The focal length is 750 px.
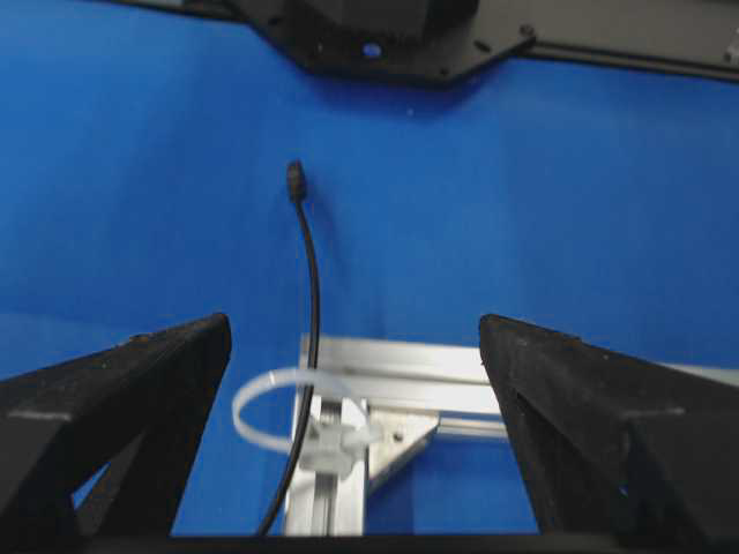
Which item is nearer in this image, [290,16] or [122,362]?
[122,362]

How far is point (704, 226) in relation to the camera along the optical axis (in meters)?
0.419

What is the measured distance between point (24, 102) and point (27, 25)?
74 millimetres

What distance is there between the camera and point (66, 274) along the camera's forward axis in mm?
354

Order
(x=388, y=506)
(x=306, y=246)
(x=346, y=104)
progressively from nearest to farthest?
(x=388, y=506), (x=306, y=246), (x=346, y=104)

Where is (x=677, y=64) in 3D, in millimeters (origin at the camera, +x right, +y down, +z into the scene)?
(210, -150, 504)

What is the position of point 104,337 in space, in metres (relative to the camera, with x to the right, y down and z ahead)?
(-0.116, 0.022, 0.335)

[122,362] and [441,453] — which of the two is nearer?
[122,362]

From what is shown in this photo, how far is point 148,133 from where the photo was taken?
419 mm

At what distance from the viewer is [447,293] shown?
1.218 ft

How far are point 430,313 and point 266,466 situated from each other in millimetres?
110

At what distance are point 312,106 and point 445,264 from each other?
137 millimetres

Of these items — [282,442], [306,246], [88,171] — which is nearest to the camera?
[282,442]

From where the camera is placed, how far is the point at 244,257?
37.2cm

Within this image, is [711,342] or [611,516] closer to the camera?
[611,516]

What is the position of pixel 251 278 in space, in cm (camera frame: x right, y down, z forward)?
(-5.5, -0.4, 36.4)

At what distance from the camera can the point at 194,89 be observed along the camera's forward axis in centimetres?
44.6

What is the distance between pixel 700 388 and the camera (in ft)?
0.332

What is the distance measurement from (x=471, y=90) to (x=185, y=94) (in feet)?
0.578

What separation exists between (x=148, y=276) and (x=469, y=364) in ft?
0.521

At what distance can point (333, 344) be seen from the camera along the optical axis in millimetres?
308

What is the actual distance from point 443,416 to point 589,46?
1.012ft

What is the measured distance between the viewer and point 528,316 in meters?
0.368
